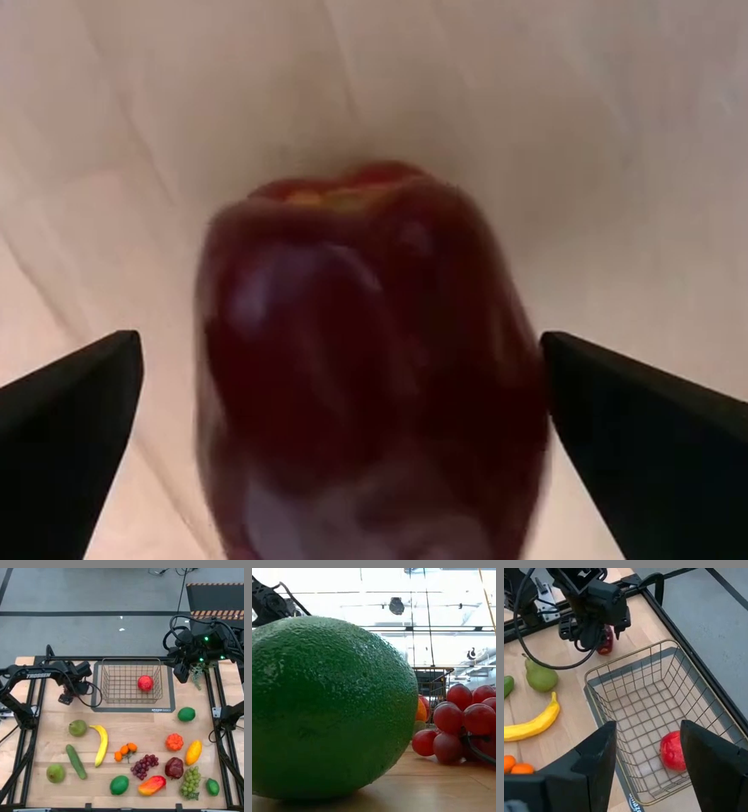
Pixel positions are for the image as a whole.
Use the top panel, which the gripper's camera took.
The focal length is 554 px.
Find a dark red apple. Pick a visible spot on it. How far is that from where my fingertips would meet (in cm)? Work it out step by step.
Where the fingertips would meet: pixel (348, 359), depth ~ 11.0 cm
Dark red apple: pixel (370, 370), depth ~ 8.6 cm
Ahead = object depth - fingertip depth = 8.6 - 11.0 = -2.4 cm
Right of the fingertips ~ 0.1 cm
Down from the fingertips ~ -0.2 cm
Total distance = sqrt(ahead**2 + right**2 + down**2) = sqrt((-2.4)**2 + 0.1**2 + (-0.2)**2) = 2.4 cm
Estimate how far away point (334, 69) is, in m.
0.110
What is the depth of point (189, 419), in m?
0.156
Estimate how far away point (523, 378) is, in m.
0.099
